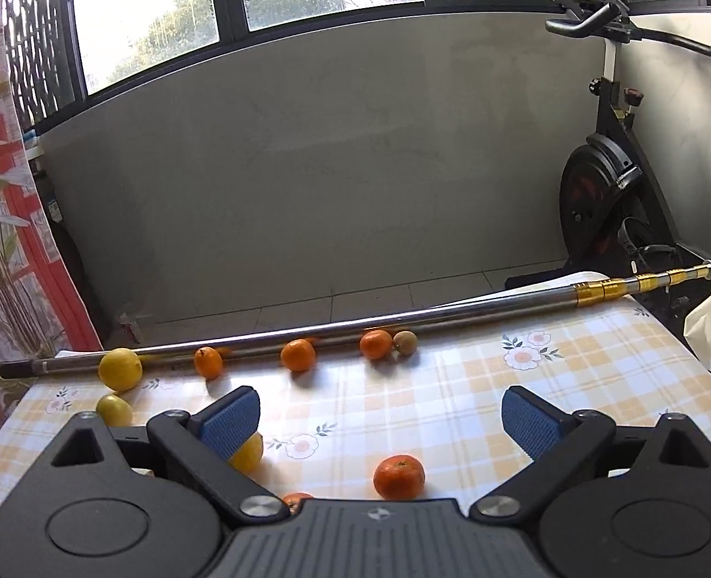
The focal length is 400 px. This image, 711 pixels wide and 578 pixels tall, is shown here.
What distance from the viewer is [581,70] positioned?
3.603 feet

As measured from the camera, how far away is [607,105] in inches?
32.88

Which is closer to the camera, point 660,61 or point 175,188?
point 660,61

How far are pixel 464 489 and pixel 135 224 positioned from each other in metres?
1.538

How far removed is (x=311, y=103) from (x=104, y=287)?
117.2cm

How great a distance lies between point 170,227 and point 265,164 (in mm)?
453

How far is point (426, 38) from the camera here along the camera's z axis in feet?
3.613

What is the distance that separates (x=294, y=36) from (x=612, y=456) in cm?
136.5

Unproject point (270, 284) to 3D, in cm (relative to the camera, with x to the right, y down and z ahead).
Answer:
(-32.6, -1.7, 152.8)

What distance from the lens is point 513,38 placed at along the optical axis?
1.078 m

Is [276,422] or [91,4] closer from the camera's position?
[276,422]

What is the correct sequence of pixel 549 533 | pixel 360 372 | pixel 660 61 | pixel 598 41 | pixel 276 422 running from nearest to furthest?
pixel 549 533, pixel 276 422, pixel 360 372, pixel 660 61, pixel 598 41

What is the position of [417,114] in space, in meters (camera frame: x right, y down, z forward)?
(0.196, -0.572, 1.223)

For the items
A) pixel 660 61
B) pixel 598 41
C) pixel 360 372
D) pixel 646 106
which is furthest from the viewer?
pixel 598 41

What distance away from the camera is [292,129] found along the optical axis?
1255 mm

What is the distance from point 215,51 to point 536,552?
1564 millimetres

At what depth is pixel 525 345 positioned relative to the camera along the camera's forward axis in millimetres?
400

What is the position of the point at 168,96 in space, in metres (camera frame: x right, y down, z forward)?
(-0.664, -0.671, 1.192)

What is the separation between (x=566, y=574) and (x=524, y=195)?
57.58 inches

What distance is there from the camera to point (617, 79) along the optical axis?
785 mm

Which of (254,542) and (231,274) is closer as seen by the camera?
(254,542)

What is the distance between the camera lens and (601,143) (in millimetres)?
905

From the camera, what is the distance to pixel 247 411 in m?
0.124
